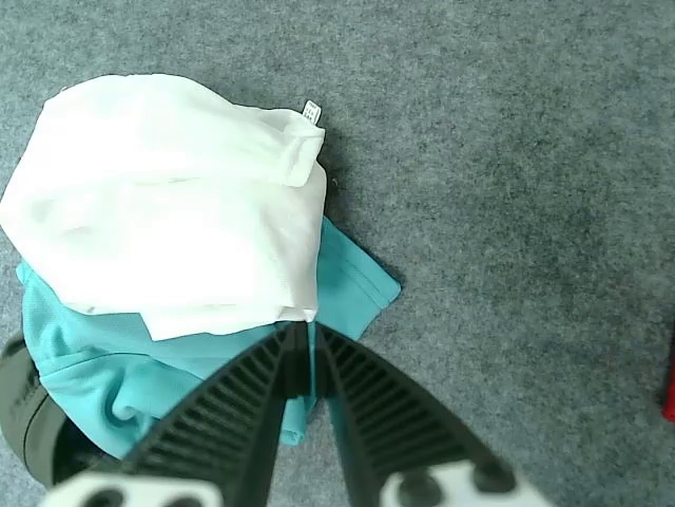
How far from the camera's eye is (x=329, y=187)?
27.4 cm

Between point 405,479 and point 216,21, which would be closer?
point 405,479

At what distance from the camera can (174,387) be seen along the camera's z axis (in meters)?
0.244

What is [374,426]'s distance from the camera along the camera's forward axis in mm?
95

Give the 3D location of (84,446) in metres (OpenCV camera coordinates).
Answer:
(-0.122, 0.098, 0.241)

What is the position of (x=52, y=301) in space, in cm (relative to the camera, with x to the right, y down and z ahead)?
(-13.4, 2.5, 23.3)

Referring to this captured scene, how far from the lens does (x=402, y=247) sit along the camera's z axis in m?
0.273

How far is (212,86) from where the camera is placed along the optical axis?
0.916ft

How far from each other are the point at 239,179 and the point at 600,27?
0.218m

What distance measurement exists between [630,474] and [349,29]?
298 millimetres

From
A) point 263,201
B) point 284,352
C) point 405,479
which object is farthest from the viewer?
point 263,201

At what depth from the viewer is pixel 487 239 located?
0.271 meters

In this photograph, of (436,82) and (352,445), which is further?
(436,82)

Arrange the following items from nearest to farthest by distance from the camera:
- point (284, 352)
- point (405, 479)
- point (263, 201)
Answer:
point (405, 479)
point (284, 352)
point (263, 201)

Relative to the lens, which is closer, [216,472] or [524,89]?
[216,472]

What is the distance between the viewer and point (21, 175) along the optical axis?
0.720 ft

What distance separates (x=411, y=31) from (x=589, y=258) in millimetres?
161

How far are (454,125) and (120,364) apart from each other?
8.55 inches

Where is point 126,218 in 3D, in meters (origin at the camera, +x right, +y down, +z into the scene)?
(-0.091, -0.014, 0.216)

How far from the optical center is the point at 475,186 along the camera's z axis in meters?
0.270

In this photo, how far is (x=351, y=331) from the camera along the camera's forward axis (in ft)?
0.877

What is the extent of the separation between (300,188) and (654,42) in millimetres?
217

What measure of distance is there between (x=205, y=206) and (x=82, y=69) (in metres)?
0.143
